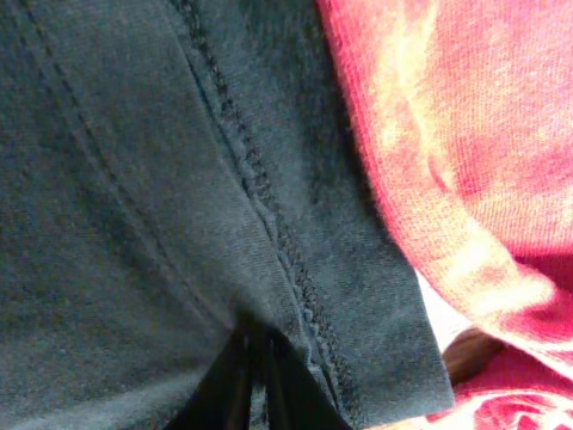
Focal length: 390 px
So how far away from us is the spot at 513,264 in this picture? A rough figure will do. 77 mm
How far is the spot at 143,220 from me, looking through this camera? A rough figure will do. 75 mm
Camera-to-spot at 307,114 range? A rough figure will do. 70 mm
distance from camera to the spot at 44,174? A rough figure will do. 69 mm
